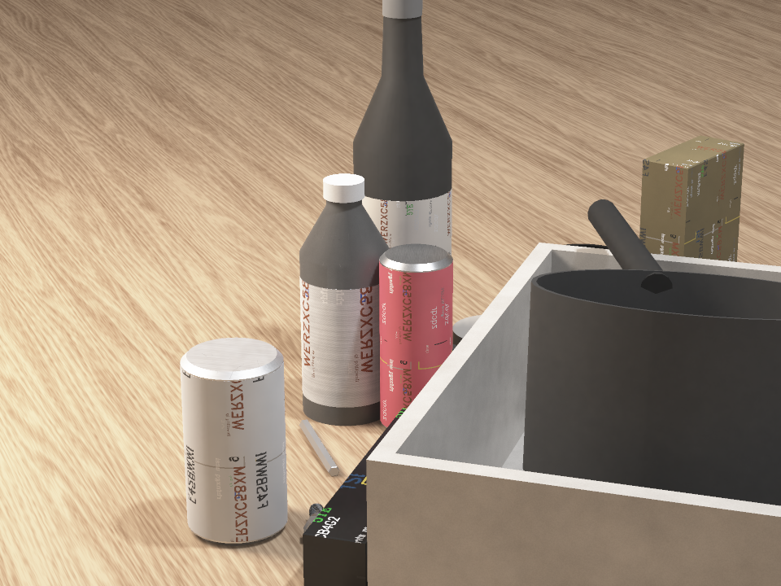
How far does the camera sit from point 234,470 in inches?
46.50

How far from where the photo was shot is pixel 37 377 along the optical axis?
4.826ft

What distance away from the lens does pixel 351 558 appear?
1.133 meters

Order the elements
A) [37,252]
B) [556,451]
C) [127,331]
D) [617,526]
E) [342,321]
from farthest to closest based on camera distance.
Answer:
[37,252]
[127,331]
[342,321]
[556,451]
[617,526]

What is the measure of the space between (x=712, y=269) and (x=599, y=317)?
33.4cm

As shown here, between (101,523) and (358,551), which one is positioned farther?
(101,523)

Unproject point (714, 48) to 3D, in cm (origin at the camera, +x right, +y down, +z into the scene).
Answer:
(44.5, -33.5, 255.5)

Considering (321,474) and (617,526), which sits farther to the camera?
(321,474)

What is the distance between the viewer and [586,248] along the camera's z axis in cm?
138.8

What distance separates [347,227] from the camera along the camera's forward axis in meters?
1.342

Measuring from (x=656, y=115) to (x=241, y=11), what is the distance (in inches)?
32.50

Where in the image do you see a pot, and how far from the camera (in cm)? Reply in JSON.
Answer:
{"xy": [655, 375], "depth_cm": 102.7}

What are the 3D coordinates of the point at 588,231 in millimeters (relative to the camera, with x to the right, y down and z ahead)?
(192, -60, 1808)

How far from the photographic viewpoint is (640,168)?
79.08 inches

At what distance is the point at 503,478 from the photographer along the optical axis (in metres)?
1.023

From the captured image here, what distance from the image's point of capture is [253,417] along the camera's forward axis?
1.172 metres

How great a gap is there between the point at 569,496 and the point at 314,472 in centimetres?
33.0

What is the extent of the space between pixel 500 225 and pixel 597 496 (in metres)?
0.839
